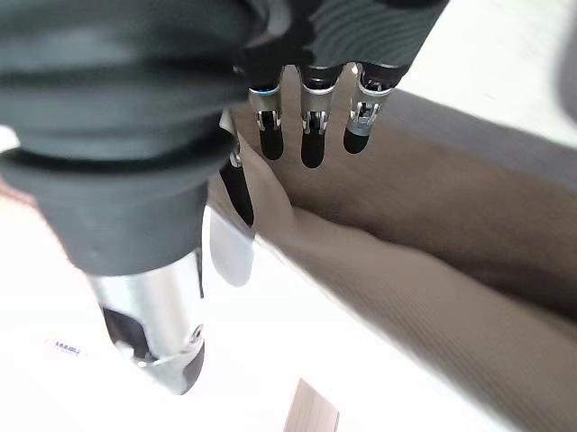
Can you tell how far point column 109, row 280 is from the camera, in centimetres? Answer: 8.6 cm
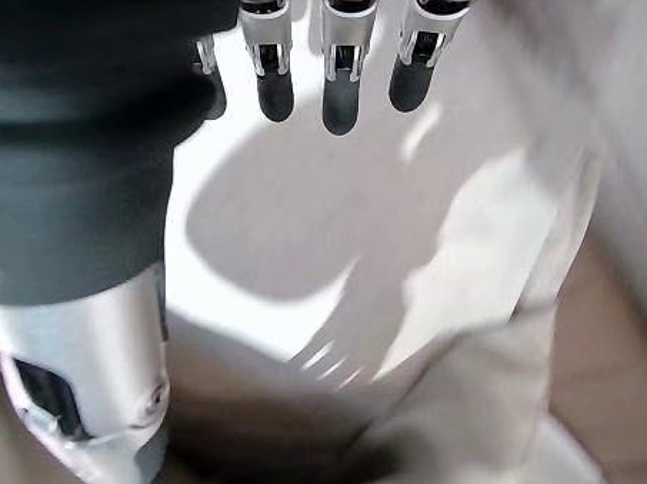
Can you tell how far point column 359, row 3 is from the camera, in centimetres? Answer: 14.0 cm
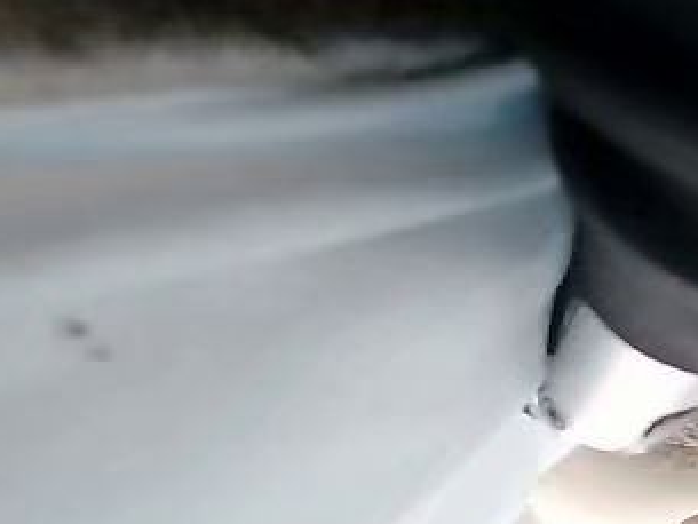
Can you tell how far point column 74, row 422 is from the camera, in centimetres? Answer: 13.3 cm
